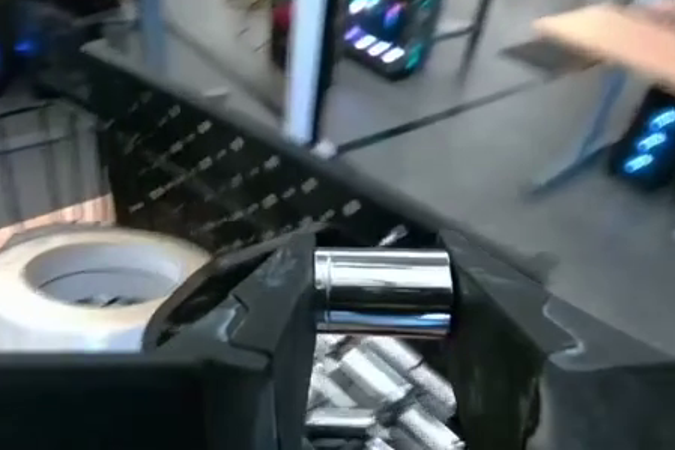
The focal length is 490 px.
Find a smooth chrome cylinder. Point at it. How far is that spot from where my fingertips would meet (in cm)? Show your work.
Where the fingertips would meet: at (369, 260), depth ≈ 10.9 cm
Smooth chrome cylinder: at (382, 286), depth ≈ 9.0 cm
Ahead = object depth - fingertip depth = 9.0 - 10.9 = -1.9 cm
Right of the fingertips ≈ 0.1 cm
Down from the fingertips ≈ 0.2 cm
Total distance = sqrt(ahead^2 + right^2 + down^2) = sqrt((-1.9)^2 + 0.1^2 + 0.2^2) = 1.9 cm
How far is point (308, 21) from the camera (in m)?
1.814
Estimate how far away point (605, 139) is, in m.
2.618
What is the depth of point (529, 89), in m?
3.083
